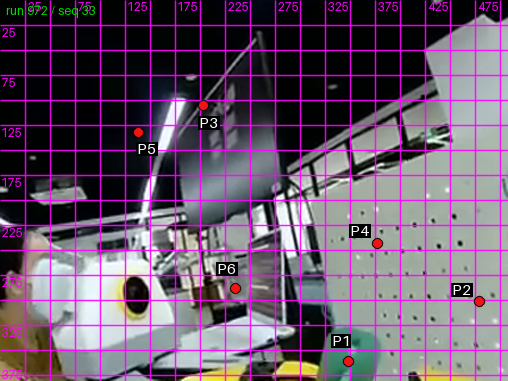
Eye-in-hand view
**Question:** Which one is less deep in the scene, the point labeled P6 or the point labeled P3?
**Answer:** point labeled P3

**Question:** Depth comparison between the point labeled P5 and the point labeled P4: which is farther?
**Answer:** point labeled P5

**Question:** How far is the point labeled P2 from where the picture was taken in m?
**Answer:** 0.25

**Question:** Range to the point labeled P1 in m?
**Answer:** 0.13

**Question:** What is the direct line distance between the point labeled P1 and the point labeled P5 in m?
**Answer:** 4.03

